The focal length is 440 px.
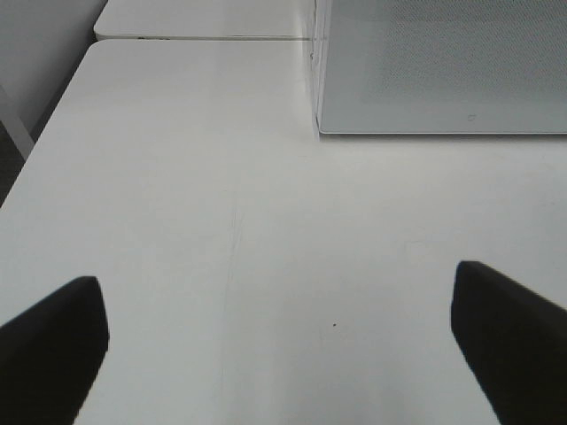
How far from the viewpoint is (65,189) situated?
0.483 meters

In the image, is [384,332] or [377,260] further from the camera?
[377,260]

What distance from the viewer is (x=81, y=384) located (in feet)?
0.350

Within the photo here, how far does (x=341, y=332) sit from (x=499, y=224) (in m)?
0.201

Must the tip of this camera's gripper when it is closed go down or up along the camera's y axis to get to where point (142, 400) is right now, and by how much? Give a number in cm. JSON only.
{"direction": "down", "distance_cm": 12.5}

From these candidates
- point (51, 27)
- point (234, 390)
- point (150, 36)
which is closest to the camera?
point (234, 390)

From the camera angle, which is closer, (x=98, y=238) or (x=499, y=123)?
(x=98, y=238)

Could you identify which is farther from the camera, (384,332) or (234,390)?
(384,332)

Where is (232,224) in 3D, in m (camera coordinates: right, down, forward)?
(-0.050, 0.032, 0.446)

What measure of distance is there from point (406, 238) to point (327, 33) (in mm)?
215

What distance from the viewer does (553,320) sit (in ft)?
0.284

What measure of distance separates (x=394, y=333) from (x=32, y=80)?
551mm

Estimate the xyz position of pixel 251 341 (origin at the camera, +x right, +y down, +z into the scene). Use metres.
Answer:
(-0.025, 0.123, 0.363)

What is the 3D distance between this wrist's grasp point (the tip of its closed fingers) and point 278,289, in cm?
28.0

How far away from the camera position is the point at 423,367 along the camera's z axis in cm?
34.8

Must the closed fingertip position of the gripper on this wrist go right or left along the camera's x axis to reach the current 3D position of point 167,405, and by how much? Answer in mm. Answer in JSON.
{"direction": "left", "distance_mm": 85}

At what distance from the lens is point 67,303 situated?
0.102 metres

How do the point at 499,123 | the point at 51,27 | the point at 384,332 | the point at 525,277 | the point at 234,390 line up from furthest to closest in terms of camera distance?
1. the point at 51,27
2. the point at 499,123
3. the point at 525,277
4. the point at 384,332
5. the point at 234,390

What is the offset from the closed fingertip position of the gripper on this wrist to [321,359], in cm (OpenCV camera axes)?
(3.2, 10.2, 23.1)

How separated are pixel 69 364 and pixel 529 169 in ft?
1.666

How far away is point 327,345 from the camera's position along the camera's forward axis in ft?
1.180

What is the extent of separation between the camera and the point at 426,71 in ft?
1.469

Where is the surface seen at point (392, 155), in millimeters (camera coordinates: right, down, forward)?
(128, -44, 508)

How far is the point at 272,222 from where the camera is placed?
447mm

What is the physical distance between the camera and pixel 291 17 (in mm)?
734

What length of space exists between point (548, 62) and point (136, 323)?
1.514 ft

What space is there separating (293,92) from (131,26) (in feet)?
1.040
